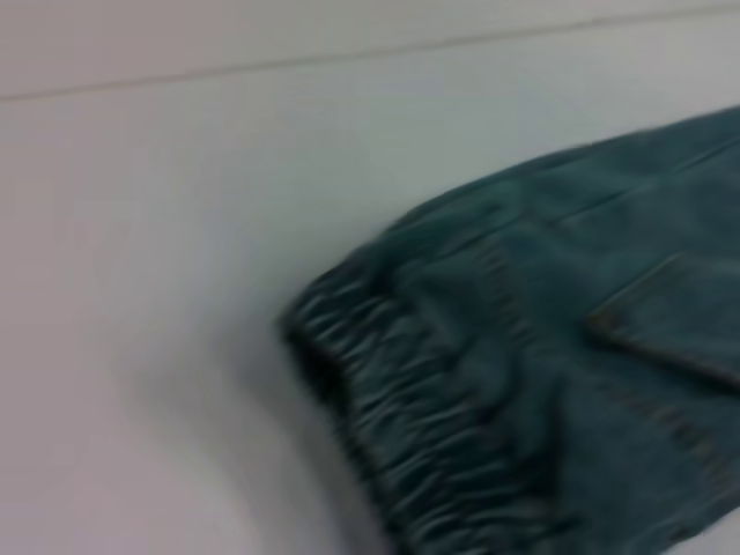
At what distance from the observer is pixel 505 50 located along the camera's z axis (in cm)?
43.8

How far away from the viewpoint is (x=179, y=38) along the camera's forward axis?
0.36 metres

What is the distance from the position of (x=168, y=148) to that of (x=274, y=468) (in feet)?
0.52

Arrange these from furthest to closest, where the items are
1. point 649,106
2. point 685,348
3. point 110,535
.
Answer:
point 649,106 → point 685,348 → point 110,535

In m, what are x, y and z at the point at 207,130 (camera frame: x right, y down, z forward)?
(-0.072, -0.070, 0.328)

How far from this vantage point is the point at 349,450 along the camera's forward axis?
24.0cm

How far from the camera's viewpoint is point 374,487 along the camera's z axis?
0.763 feet

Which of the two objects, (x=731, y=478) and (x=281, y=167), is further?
(x=281, y=167)

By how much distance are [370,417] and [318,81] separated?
20.1cm

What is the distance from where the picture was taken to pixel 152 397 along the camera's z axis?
9.41 inches

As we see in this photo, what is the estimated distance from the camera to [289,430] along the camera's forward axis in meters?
0.24

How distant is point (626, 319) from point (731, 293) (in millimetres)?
66

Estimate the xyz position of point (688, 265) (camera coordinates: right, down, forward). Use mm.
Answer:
(151, -7, 328)

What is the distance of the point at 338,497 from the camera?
0.23 meters

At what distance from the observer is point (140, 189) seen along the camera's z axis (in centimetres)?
29.8

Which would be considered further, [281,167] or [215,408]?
[281,167]

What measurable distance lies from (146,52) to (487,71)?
19.2cm

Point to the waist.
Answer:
(393, 393)
